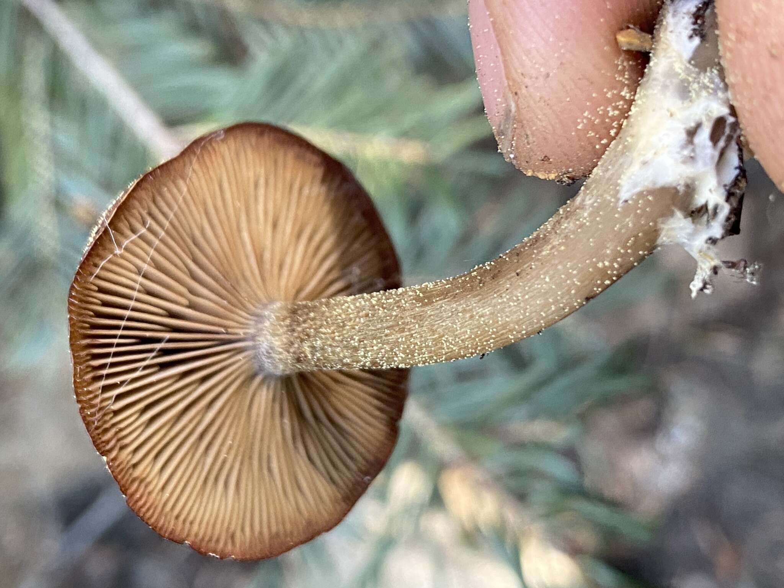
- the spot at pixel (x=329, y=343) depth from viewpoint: 6 centimetres.
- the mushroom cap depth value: 6 centimetres.
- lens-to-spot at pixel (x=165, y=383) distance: 6 centimetres.
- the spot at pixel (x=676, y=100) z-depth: 5 centimetres.
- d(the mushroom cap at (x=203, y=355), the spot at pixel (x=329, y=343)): 1 centimetre.
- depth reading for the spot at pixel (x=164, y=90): 8 centimetres.
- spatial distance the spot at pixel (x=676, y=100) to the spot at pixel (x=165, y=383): 4 centimetres.
